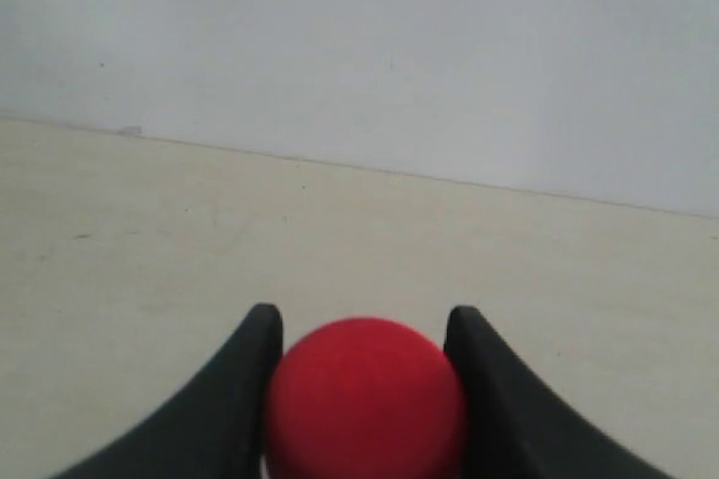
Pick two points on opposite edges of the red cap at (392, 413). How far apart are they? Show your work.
Actual size ~ 3.1 cm
Endpoints: (265, 413), (465, 413)
Apparent size = 465 - 265 = 200 px
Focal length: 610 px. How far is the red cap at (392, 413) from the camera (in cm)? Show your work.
Depth = focal length * actual size / apparent size = 610 * 3.1 / 200 = 9.5 cm
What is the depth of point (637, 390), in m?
0.371
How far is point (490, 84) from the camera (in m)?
0.436
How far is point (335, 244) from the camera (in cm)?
44.5
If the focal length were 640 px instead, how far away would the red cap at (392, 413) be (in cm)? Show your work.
Depth = focal length * actual size / apparent size = 640 * 3.1 / 200 = 9.9 cm
